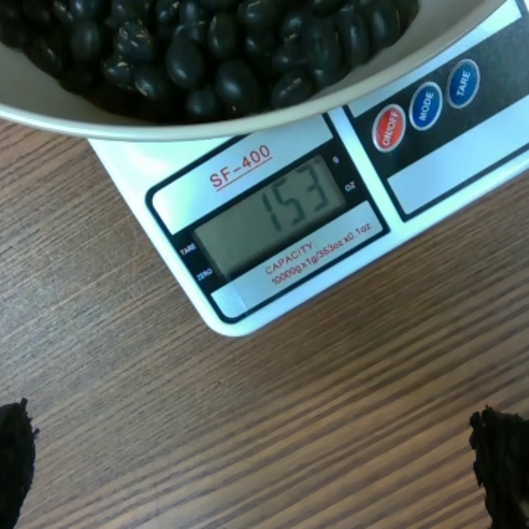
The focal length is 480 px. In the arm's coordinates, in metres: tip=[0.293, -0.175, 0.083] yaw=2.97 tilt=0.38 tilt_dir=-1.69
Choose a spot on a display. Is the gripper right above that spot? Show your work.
Display: at (259, 225)
Going straight down, the gripper lands at: (268, 332)
Gap right in the picture ≈ -0.003 m
Gap up in the picture ≈ 0.042 m
Picture right, in the arm's axes = (cos(yaw), sin(yaw)) = (cos(2.97), sin(2.97)) = (-0.985, 0.171)
Picture up, in the arm's axes = (-sin(yaw), cos(yaw)) = (-0.171, -0.985)
Move = gap right × picture right + gap up × picture up = -0.003 × (-0.985, 0.171) + 0.042 × (-0.171, -0.985) = (-0.004, -0.042) m
Goal = tip + move = (0.293, -0.175) + (-0.004, -0.042) = (0.289, -0.217) m
Length of the move = √((-0.004)² + (-0.042)²) = 0.042 m
Lined up (within 0.02 m)? 0.042 ≥ 0.02, so no
